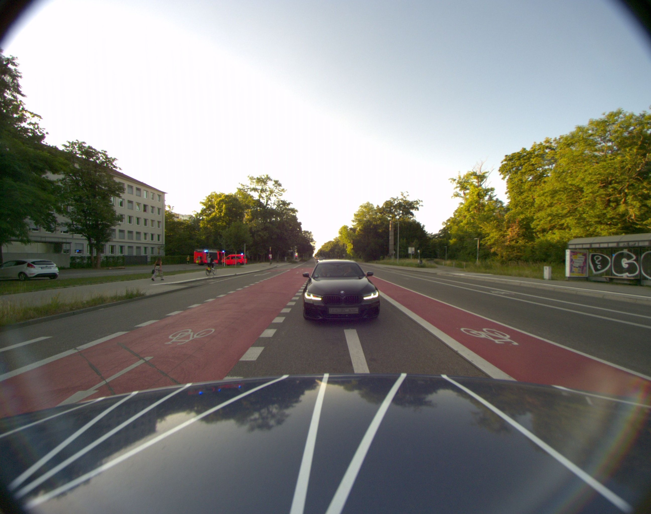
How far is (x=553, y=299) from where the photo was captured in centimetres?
961

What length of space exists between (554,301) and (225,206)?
59.7 metres

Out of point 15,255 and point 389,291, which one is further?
point 15,255

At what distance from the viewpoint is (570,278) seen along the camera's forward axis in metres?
15.8

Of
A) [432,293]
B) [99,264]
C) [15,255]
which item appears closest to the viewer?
[432,293]

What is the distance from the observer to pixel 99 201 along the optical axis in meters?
29.6

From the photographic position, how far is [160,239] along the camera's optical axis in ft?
184

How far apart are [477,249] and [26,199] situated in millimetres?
48321

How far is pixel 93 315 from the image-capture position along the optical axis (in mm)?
7299

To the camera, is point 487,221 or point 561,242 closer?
point 561,242

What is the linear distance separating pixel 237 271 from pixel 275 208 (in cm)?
3609

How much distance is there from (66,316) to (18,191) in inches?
527

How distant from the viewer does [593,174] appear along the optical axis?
67.3ft

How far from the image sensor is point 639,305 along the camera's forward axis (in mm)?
8582

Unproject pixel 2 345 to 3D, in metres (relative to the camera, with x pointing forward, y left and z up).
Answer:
(4.80, 6.81, -1.81)

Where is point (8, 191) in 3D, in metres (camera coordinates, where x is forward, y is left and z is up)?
(14.10, 19.60, 4.17)

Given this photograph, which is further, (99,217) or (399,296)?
(99,217)

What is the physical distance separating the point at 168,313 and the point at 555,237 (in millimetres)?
33300

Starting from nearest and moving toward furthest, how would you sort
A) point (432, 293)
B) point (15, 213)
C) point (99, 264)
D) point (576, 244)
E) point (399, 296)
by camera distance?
point (399, 296)
point (432, 293)
point (15, 213)
point (576, 244)
point (99, 264)

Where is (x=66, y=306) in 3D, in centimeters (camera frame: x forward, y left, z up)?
(714, 814, -145)

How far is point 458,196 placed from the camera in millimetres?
56747

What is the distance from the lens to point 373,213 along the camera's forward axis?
258ft

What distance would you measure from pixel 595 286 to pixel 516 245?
17439mm
